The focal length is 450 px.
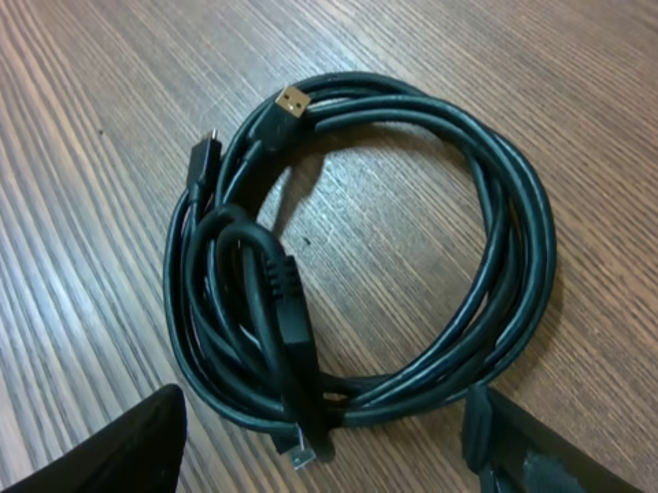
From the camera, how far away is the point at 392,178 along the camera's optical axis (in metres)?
0.190

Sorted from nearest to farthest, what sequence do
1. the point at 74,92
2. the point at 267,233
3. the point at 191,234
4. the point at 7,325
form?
the point at 267,233 < the point at 191,234 < the point at 7,325 < the point at 74,92

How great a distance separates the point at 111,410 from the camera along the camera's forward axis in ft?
0.602

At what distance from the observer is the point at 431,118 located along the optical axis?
6.99 inches

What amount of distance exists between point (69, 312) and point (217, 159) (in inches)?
3.91

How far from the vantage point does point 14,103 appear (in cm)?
25.5

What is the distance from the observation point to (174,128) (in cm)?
22.4

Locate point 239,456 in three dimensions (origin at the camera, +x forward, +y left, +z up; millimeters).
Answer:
(167, 34, -79)

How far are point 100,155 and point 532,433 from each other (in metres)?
0.231

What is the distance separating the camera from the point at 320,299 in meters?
0.180

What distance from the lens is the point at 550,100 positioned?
0.615ft

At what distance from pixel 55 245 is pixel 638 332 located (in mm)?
251

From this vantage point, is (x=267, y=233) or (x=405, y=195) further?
(x=405, y=195)

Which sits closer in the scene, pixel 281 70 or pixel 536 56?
pixel 536 56

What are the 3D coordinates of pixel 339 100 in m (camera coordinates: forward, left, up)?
(0.195, -0.005, 0.064)

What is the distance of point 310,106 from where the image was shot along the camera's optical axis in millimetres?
192

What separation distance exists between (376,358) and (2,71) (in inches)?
10.96
